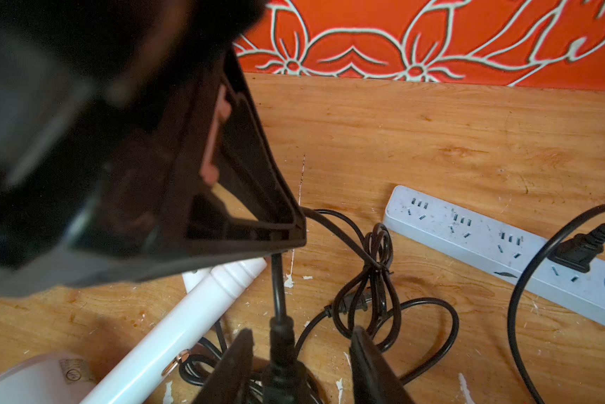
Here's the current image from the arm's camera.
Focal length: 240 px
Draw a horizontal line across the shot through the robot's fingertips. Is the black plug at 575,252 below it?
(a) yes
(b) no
(b)
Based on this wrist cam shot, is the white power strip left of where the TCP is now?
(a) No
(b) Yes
(a)
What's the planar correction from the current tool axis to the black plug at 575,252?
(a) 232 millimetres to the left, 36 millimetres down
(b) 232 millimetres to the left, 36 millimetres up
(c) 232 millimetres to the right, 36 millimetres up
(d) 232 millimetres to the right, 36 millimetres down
(d)
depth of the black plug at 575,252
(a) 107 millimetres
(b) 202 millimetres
(b)
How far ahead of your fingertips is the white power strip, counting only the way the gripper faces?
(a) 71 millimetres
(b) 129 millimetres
(b)
